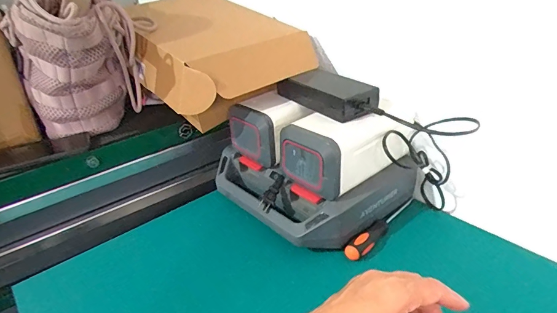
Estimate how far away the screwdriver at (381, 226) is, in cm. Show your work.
Edges: (345, 257), (412, 200)
True size parallel to the image plane ≈ 13.4 cm
Apparent size = √((412 − 345)² + (257 − 200)²) = 88 px
Focal length ≈ 380 px
Depth = focal length × true size / apparent size = 380 × 13.4 / 88 = 57.9 cm
